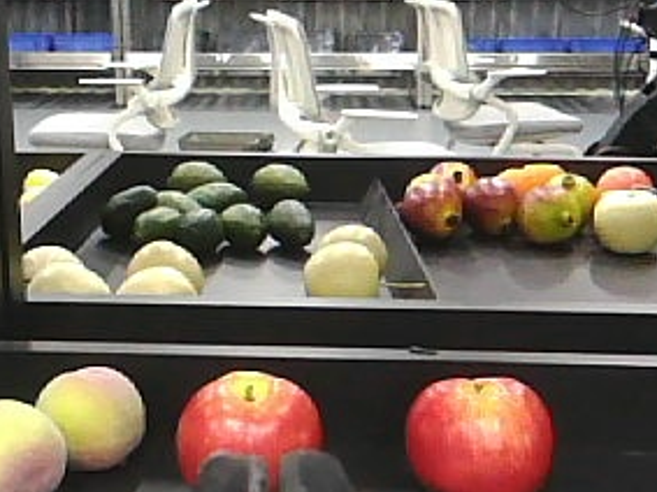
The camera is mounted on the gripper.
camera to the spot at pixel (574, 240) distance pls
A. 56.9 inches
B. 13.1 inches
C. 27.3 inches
A
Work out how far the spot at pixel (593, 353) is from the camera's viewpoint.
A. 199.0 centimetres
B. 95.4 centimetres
B
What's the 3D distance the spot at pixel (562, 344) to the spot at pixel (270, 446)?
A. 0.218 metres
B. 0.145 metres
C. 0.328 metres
C
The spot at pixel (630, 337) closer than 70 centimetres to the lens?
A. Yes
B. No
B
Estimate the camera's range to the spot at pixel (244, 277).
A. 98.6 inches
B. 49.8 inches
B
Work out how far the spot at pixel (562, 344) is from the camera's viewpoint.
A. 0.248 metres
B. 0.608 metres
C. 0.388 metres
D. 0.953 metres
D
